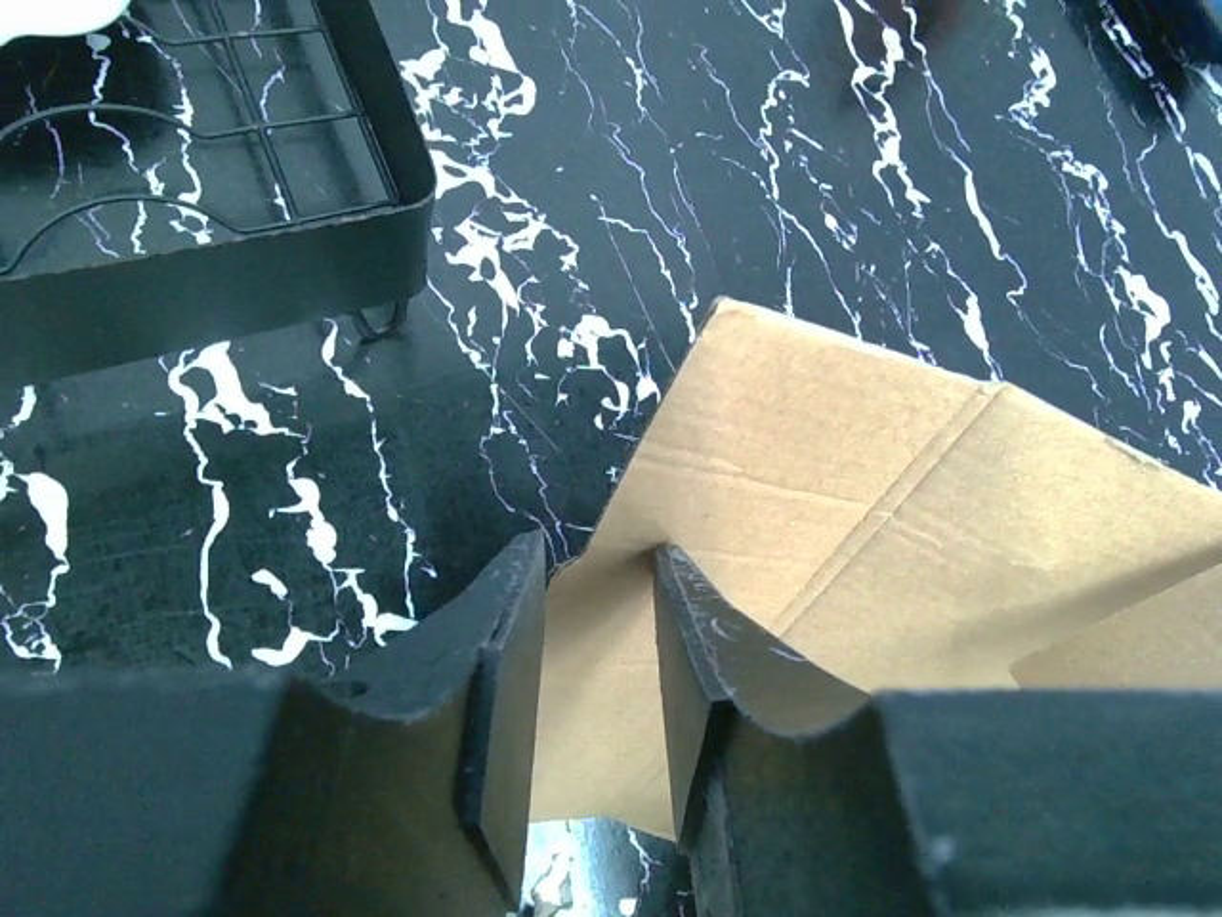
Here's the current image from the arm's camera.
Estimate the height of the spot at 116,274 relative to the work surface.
71 millimeters.
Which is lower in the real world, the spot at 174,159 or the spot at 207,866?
The spot at 174,159.
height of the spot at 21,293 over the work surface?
70 millimeters.
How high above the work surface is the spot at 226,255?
71 millimeters.
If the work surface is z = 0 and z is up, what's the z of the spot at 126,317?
50 millimeters.
